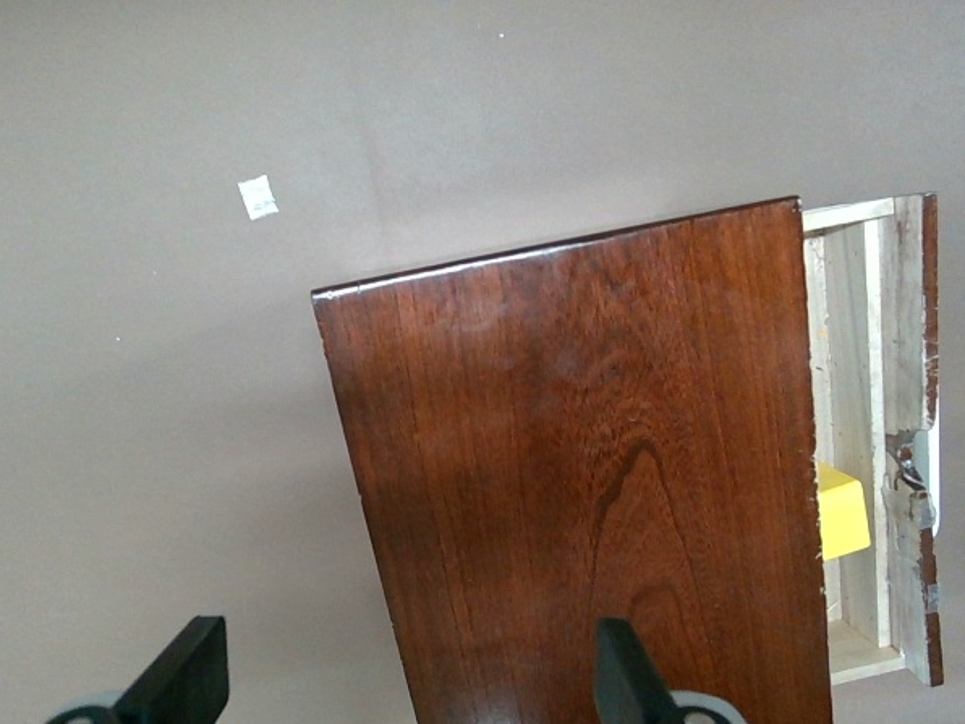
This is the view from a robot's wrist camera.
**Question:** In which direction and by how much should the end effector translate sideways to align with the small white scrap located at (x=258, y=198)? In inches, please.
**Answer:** left by 5.7

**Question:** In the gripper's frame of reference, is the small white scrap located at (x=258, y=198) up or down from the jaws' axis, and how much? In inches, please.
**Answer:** up by 7.5

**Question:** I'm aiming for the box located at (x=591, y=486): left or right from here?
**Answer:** right

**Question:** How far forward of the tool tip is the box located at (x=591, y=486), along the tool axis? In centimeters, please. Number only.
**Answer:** 18.4

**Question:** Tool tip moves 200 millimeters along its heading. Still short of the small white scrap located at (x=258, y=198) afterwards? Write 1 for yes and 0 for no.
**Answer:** 1

